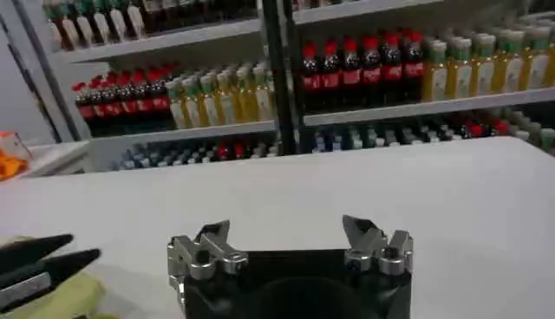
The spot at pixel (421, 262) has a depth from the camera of thirty-two centimetres.
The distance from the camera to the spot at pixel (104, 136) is one hundred twenty-five centimetres.
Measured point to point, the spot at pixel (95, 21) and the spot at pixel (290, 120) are eighty-six centimetres apart.
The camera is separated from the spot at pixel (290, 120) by one hundred three centimetres.
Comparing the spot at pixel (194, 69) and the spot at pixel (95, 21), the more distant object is the spot at pixel (194, 69).
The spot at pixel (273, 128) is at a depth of one hundred thirteen centimetres.
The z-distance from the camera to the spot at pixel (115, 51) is one hundred eleven centimetres.
